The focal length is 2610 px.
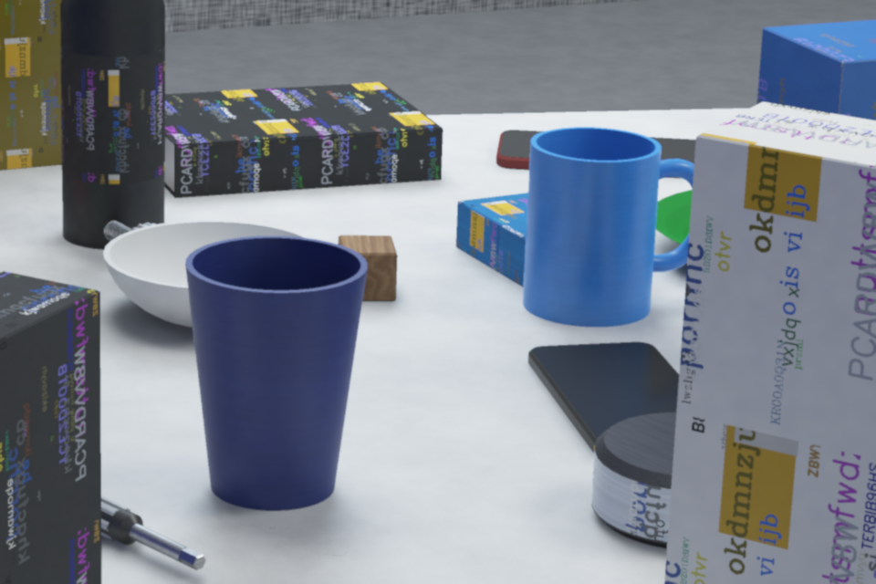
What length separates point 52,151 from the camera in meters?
1.671

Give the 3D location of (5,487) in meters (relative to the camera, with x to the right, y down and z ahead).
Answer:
(-0.147, 0.066, 0.885)

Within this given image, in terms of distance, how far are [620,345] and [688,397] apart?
0.348 metres

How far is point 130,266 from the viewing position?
1.426 metres

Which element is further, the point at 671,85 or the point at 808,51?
the point at 671,85

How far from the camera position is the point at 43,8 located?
163.9cm

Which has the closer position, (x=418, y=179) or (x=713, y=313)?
(x=713, y=313)

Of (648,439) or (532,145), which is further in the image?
(532,145)

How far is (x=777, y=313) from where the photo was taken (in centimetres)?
99.0

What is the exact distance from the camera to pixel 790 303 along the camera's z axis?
3.237 feet

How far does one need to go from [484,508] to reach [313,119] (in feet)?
1.798

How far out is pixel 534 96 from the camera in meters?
4.582

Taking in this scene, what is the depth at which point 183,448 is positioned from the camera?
1233 millimetres

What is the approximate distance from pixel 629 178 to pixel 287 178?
1.029ft

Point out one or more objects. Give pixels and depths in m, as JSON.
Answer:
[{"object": "book", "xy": [297, 140], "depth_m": 1.633}, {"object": "cup", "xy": [275, 364], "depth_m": 1.137}]

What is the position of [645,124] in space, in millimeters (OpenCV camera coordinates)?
(145, -117, 1826)

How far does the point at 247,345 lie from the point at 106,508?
0.306 ft

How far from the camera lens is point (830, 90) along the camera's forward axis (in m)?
1.260
